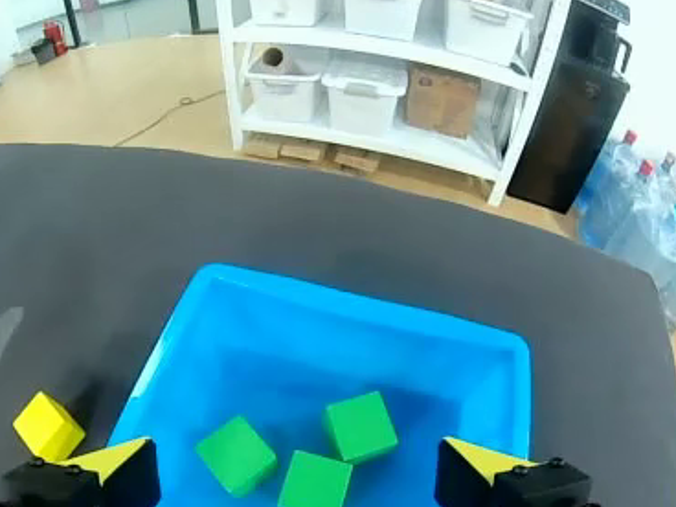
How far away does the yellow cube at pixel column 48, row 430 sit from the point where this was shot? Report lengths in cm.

18 centimetres

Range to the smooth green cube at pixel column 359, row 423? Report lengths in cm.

18 centimetres

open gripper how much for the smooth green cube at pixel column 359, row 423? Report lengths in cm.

3 centimetres

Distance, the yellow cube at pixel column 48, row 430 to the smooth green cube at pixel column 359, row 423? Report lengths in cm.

18 centimetres

